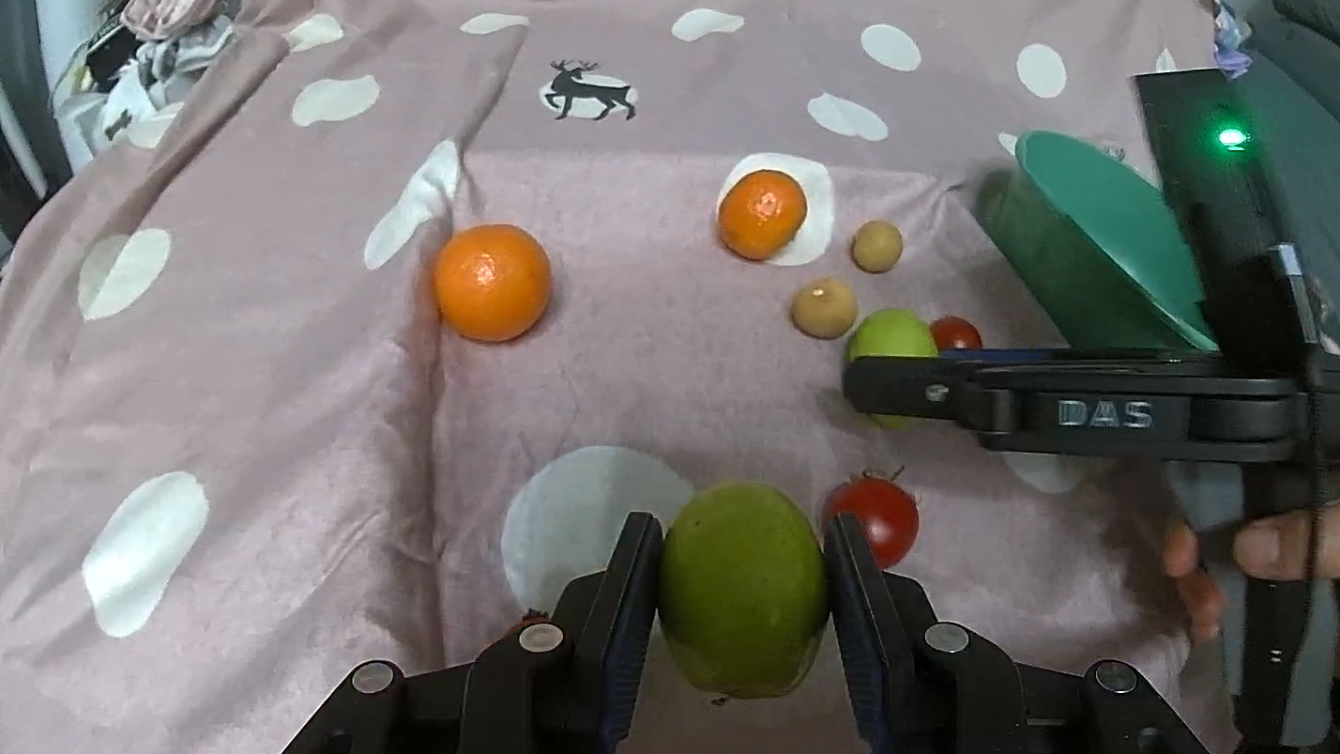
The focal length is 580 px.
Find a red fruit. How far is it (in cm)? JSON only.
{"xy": [883, 510], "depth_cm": 17.7}
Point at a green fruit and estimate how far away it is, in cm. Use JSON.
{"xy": [742, 604], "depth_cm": 9.6}
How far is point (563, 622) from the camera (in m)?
0.084
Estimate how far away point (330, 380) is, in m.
0.157
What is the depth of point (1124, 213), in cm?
34.9
